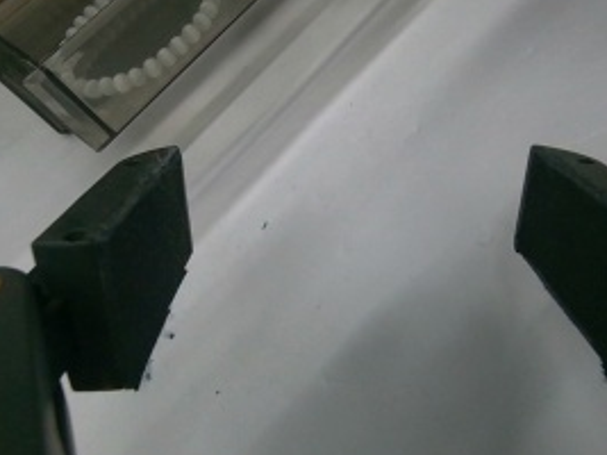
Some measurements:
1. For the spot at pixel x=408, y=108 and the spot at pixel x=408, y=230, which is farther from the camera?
The spot at pixel x=408, y=108, it's more distant.
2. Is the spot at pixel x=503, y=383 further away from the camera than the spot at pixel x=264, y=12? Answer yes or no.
no
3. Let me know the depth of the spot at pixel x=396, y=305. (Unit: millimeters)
125 mm from the camera.
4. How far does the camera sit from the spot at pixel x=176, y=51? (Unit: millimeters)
Looks like 157 mm.
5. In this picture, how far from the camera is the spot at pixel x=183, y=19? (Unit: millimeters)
The depth is 154 mm.
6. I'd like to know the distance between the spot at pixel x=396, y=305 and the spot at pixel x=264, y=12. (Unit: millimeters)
Somewhere around 154 mm.
